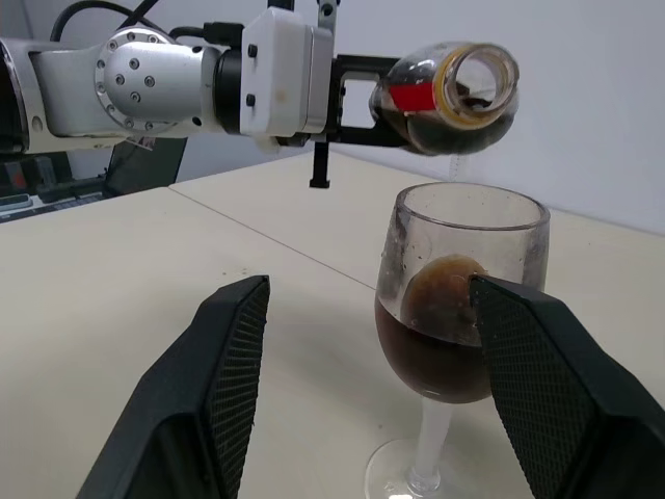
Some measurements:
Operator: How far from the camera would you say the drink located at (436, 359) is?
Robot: ~15.7 centimetres
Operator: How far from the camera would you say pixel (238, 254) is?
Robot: ~47.4 centimetres
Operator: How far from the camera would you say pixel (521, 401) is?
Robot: ~7.7 centimetres
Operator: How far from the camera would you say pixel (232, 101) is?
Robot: ~22.1 centimetres
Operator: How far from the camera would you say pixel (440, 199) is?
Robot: ~17.8 centimetres
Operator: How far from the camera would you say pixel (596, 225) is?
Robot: ~57.2 centimetres
